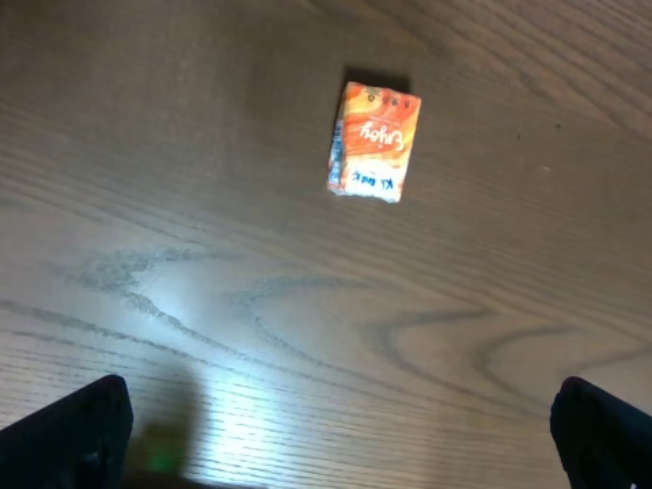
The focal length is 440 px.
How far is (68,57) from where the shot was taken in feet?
0.941

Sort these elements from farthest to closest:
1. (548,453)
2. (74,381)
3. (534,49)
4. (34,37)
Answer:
(548,453) → (534,49) → (74,381) → (34,37)

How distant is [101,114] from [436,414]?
0.350m

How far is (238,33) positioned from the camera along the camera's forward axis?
0.303 metres

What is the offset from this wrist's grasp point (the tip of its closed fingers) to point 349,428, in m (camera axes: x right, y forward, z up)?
(0.018, 0.272, -0.120)

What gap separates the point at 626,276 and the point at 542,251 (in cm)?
9.6

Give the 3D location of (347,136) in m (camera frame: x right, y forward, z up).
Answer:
(0.015, 0.299, 0.073)

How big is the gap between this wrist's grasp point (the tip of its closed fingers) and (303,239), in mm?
243

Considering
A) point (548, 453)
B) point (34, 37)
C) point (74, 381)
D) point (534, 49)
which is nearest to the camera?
point (34, 37)

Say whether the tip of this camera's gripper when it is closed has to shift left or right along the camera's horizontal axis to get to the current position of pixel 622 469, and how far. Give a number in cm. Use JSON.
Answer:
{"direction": "right", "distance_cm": 4.8}

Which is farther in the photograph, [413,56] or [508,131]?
[508,131]

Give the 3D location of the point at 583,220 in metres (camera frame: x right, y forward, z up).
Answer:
(0.226, 0.377, 0.021)

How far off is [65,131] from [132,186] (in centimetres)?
5.3

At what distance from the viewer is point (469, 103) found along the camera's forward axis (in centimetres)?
34.1

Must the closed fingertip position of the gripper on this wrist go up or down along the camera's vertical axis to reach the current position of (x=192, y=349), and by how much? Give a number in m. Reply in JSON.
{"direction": "down", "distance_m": 0.045}

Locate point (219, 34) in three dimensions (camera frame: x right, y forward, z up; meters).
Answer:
(-0.072, 0.301, 0.142)

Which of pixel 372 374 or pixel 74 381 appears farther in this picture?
pixel 372 374

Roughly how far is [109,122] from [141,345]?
158 millimetres

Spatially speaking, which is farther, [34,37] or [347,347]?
[347,347]

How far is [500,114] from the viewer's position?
0.347m

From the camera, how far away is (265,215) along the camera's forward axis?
1.069ft

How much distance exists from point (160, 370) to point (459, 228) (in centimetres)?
25.6

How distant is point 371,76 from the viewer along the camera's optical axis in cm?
32.4

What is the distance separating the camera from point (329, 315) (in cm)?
34.8

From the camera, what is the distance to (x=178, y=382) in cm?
33.4

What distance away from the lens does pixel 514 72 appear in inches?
13.53

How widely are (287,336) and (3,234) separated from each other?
205mm
